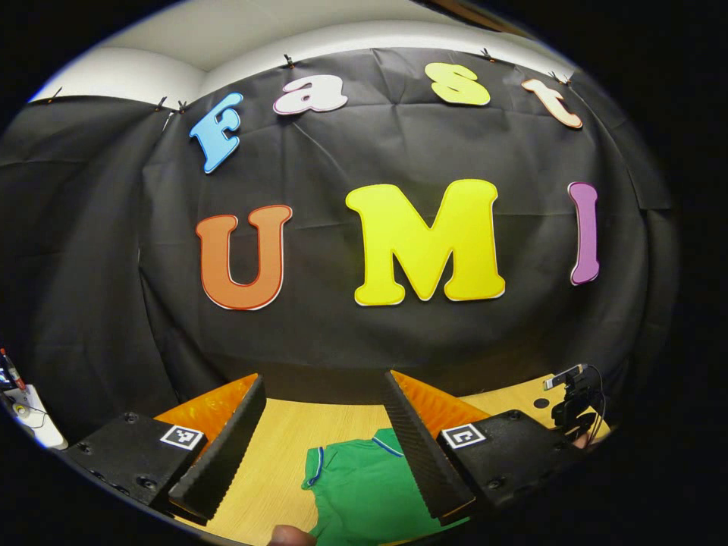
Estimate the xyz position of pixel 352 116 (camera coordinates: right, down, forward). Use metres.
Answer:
(-0.014, -0.483, 0.532)

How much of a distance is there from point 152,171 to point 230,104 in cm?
39.3

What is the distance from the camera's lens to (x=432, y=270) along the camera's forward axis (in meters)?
0.505

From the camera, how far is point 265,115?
55.7 cm

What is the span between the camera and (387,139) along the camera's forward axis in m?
0.517

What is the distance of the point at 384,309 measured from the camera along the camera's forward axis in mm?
515

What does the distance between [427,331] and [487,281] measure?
186 millimetres

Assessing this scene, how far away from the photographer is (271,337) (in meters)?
0.532

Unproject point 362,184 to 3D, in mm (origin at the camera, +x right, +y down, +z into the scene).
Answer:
(2, -225, 513)

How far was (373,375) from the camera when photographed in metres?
0.527

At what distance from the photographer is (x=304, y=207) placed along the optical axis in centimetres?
53.1

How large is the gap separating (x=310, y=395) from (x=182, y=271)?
1.724 feet

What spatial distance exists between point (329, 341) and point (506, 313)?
0.427 m

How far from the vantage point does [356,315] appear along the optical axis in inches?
20.43

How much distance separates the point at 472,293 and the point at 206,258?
0.666 m

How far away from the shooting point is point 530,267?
0.482 m

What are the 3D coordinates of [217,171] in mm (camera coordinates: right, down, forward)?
(-426, -355, 568)

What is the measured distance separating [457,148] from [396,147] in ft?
0.517
